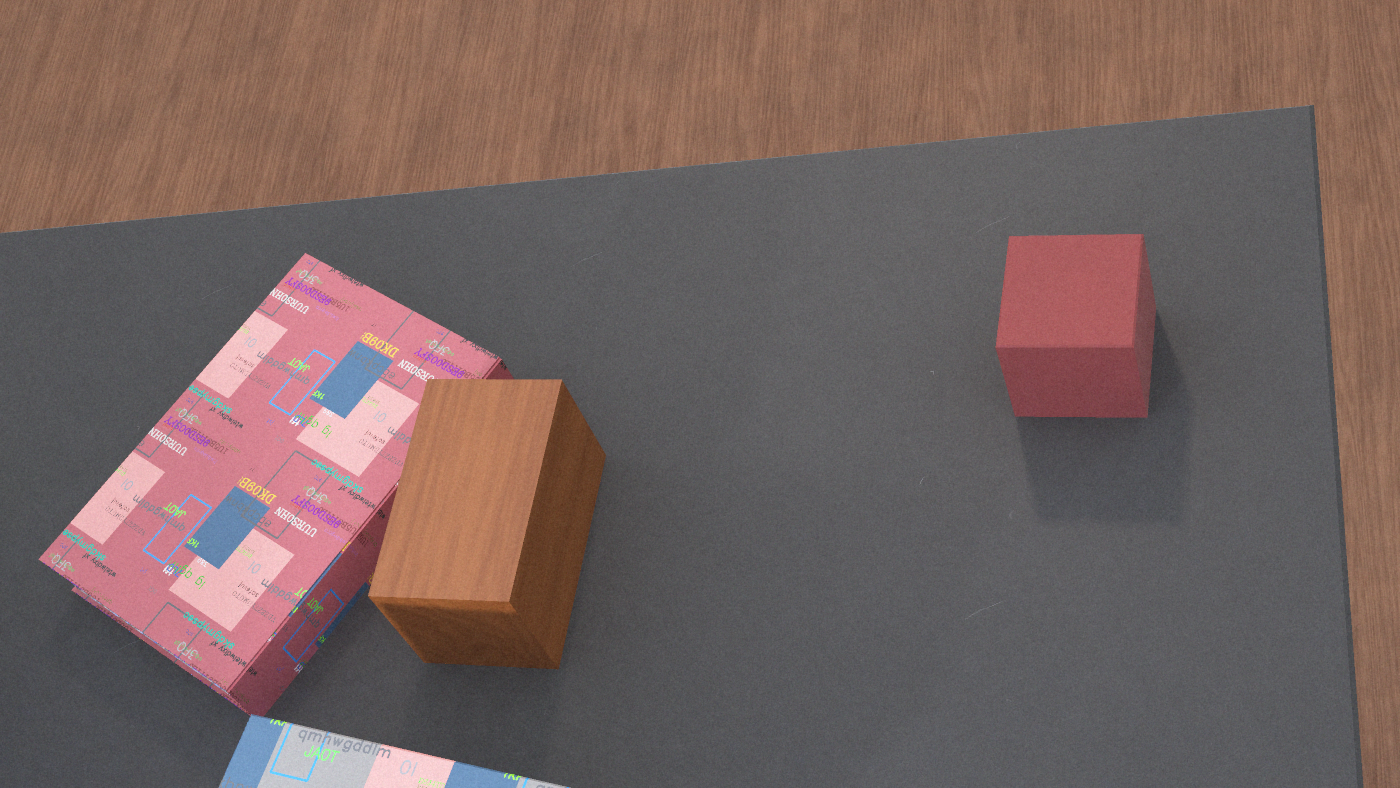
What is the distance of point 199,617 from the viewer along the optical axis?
895 millimetres

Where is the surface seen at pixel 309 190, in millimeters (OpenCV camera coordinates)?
(-371, -193, 2118)

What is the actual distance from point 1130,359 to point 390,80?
1.446 meters

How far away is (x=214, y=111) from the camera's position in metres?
2.210

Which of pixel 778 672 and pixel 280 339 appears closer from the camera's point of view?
pixel 778 672

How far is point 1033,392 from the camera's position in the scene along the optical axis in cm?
86.0

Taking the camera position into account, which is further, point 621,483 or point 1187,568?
point 621,483

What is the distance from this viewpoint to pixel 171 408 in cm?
95.8

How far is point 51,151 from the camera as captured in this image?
2.242 metres

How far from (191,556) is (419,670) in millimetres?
108

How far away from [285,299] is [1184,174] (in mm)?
388

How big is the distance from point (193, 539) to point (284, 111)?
132.6 cm

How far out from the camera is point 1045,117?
1.931 meters

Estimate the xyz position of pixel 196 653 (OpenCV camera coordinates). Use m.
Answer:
(-0.200, 0.103, 0.886)

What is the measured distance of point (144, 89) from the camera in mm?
2254

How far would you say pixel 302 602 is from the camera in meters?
0.887

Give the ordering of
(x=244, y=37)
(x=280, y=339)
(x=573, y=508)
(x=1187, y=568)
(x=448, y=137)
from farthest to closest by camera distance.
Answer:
(x=244, y=37) → (x=448, y=137) → (x=280, y=339) → (x=573, y=508) → (x=1187, y=568)
